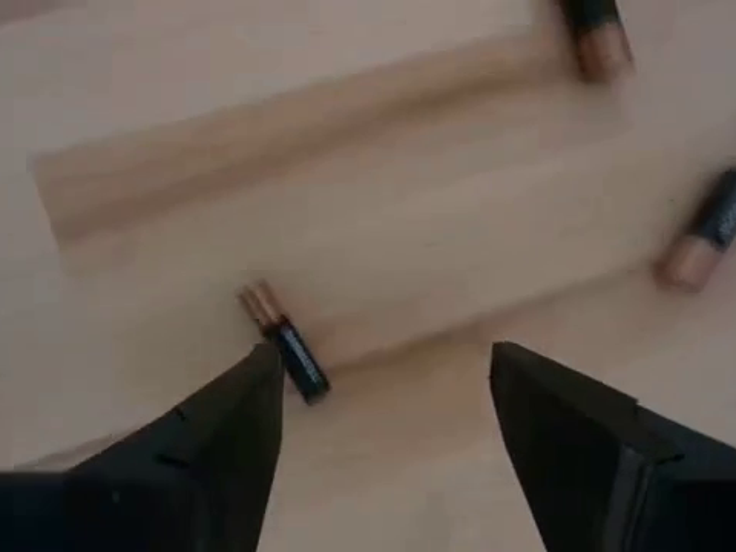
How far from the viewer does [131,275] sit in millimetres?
156

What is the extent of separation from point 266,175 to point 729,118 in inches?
6.92

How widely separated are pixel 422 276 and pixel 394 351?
2.8cm

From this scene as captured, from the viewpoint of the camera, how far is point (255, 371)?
0.088m

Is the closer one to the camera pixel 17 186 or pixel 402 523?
pixel 17 186

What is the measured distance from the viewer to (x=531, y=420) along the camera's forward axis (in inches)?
3.47

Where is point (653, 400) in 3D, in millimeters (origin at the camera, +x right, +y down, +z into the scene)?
(109, 48, 195)

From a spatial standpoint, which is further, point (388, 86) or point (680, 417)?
point (680, 417)

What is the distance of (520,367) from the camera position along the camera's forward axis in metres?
0.092

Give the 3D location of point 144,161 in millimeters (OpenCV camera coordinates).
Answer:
(-72, -37, 155)

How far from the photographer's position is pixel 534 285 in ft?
0.602

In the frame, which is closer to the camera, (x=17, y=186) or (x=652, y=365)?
(x=17, y=186)

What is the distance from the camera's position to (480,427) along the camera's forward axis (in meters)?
0.182

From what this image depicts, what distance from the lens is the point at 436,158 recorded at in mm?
174

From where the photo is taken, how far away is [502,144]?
0.179m

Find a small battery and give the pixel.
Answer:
[284,344]

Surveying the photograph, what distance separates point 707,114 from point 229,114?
0.580 feet

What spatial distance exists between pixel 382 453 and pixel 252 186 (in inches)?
4.04
